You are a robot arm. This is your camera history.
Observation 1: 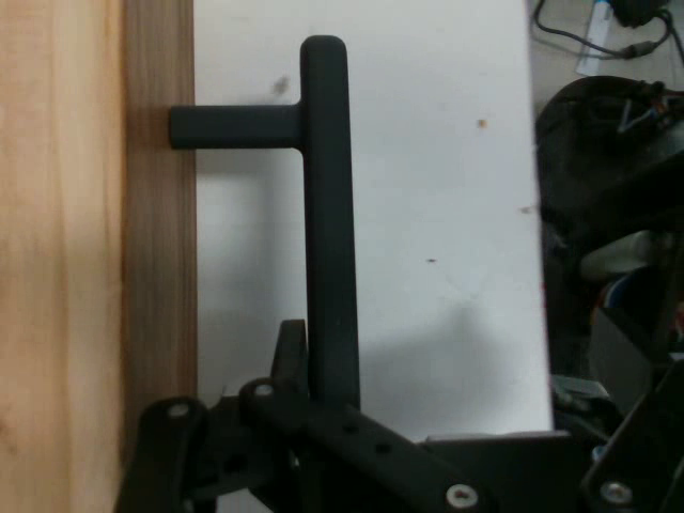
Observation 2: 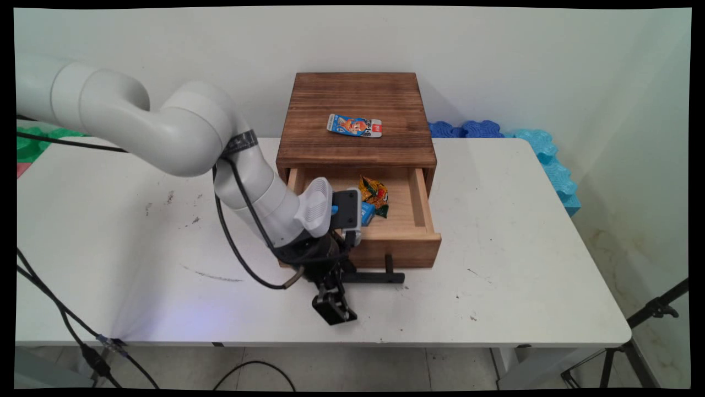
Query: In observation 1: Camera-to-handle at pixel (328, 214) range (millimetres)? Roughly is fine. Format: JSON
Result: {"result_mm": 160}
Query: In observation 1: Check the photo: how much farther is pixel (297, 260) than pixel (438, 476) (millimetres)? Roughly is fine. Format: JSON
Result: {"result_mm": 153}
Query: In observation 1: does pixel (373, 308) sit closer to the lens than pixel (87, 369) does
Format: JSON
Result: {"result": false}
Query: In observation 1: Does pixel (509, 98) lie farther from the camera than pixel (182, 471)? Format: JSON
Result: {"result": true}
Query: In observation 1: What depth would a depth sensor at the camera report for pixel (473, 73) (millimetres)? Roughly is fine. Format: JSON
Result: {"result_mm": 267}
